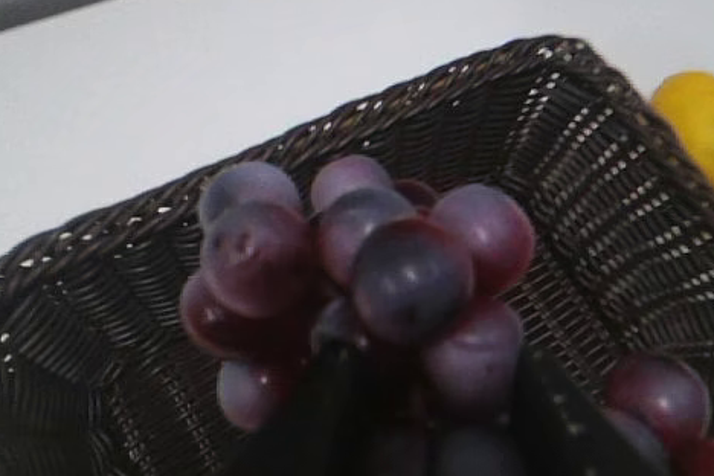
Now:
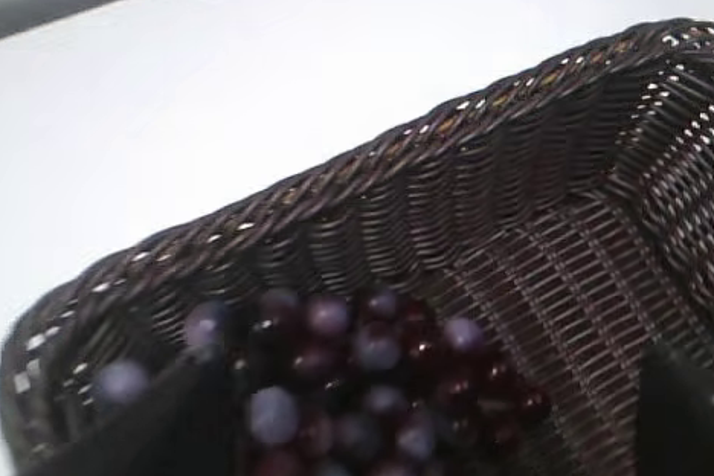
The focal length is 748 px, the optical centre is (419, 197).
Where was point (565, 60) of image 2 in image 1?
[452, 68]
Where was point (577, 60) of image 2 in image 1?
[463, 68]
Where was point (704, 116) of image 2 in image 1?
[578, 118]
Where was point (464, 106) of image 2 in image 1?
[363, 106]
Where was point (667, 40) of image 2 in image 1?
[541, 52]
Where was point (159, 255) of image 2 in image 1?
[82, 235]
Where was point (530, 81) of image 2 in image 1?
[421, 86]
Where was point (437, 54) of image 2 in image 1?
[350, 64]
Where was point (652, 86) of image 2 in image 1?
[533, 92]
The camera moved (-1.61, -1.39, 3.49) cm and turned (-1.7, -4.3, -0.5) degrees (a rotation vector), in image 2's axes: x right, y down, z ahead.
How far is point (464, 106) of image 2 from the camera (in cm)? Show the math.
Match in image 1: (363, 106)
Lens distortion: small
Corrected for the turn = (363, 106) rotated by (1.7, 4.3, 0.5) degrees = (420, 83)
Shift in x = 420 - 464 = -44 px
Pixels from centre = 420 - 419 = 1 px
Depth = (focal length × move right - pixels from centre × move ahead) / shift = (748 × (-1.61) - 1 × 3.49) / (-44) = (-1204.28 - 3.49) / (-44) = -1207.77 / (-44) = 27.4 cm
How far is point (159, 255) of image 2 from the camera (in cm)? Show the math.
Match in image 1: (82, 235)
Lens distortion: small
Corrected for the turn = (82, 235) rotated by (1.7, 4.3, 0.5) degrees = (148, 209)
Shift in y = 209 - 255 = -46 px
Pixels from centre = 209 - 197 = 12 px
Depth = (focal length × move down - pixels from centre × move ahead) / shift = (748 × (-1.39) - 12 × 3.49) / (-46) = (-1039.72 - 41.88) / (-46) = -1081.6 / (-46) = 23.5 cm
